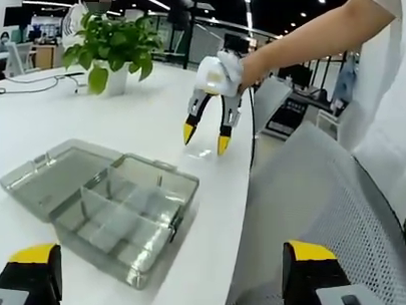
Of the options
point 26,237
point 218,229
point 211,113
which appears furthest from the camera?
point 211,113

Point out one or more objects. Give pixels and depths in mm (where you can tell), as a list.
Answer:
- box (121, 211)
- potted plant (107, 44): 566 mm

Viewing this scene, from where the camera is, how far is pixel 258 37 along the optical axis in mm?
5106

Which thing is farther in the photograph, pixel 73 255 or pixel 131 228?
pixel 131 228

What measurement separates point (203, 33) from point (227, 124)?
568.8 centimetres

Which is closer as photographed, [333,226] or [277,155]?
[333,226]

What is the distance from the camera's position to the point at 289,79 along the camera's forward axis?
3004mm

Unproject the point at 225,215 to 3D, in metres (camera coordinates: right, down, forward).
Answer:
(0.035, 0.093, 0.305)

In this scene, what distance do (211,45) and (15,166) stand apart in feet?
19.072

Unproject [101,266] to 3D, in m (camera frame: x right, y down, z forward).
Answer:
(-0.099, 0.118, 0.175)

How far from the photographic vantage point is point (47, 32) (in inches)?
137.02

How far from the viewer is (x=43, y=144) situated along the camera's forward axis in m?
0.331

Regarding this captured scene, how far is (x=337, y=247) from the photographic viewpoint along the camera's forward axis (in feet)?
0.557

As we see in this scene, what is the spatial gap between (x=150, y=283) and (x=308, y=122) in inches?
14.11

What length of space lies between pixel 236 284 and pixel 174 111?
545mm

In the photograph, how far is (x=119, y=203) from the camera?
266 mm

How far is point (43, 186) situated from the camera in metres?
0.215

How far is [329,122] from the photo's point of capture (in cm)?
219.0
